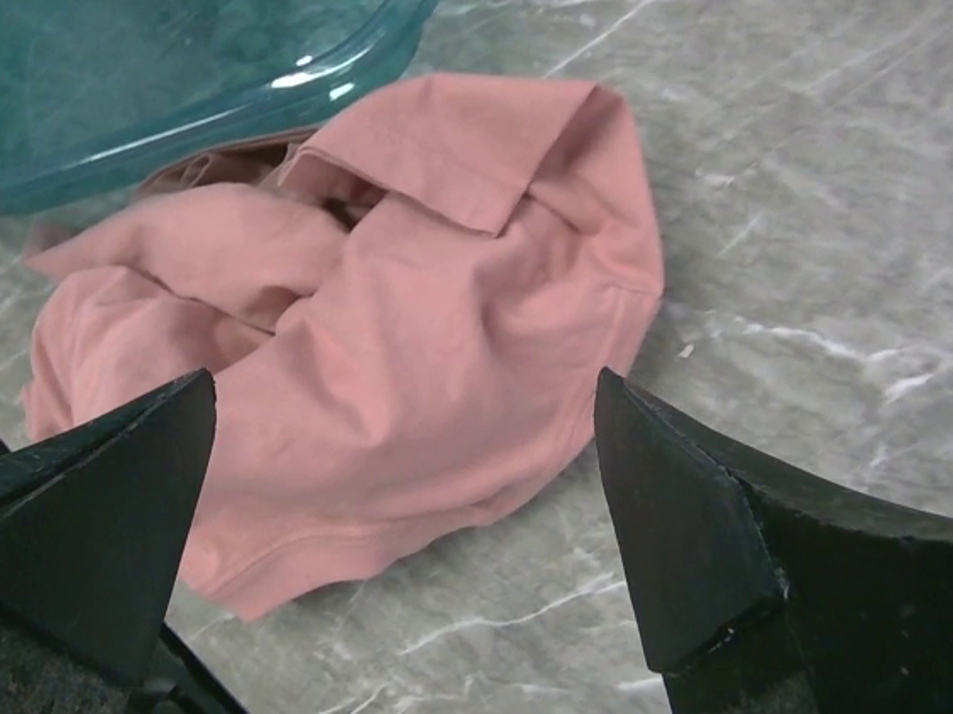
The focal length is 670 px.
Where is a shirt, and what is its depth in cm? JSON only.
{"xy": [412, 344], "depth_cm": 25.7}
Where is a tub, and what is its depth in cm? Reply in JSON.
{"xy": [192, 22], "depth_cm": 39.6}
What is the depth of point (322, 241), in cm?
30.3
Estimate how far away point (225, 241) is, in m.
0.309
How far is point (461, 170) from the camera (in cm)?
28.6
